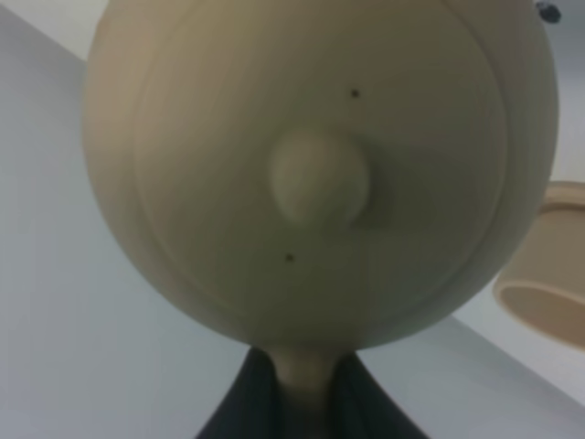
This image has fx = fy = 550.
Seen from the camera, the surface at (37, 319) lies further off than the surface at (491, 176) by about 322 millimeters.
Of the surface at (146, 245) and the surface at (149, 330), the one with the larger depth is the surface at (149, 330).
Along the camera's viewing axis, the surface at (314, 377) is 103 millimeters out.
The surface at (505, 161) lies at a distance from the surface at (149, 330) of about 387 millimeters.
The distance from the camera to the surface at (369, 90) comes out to 87 millimeters.
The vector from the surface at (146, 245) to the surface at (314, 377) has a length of 39 millimeters.
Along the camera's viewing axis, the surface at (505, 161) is 94 millimeters out.
